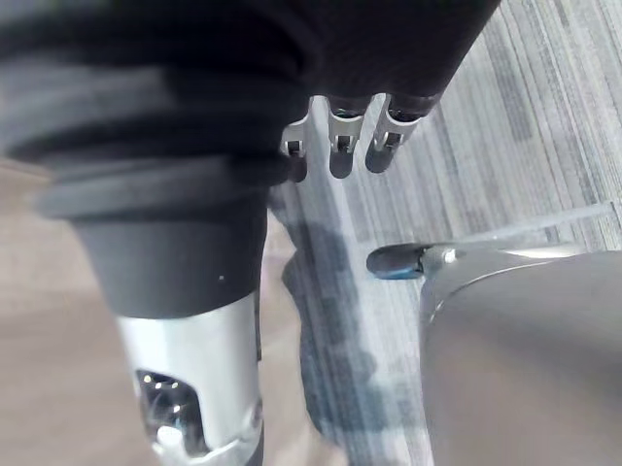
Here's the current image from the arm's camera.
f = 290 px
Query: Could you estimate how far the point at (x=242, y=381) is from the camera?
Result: 6.2 cm
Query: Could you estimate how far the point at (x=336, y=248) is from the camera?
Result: 59.8 cm
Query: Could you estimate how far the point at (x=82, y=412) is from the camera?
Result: 16.2 cm
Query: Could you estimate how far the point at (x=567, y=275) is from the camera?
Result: 13.9 cm
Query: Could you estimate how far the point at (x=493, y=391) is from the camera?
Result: 11.7 cm
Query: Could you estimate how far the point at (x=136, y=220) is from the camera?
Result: 5.1 cm
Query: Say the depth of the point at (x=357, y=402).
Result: 57.4 cm
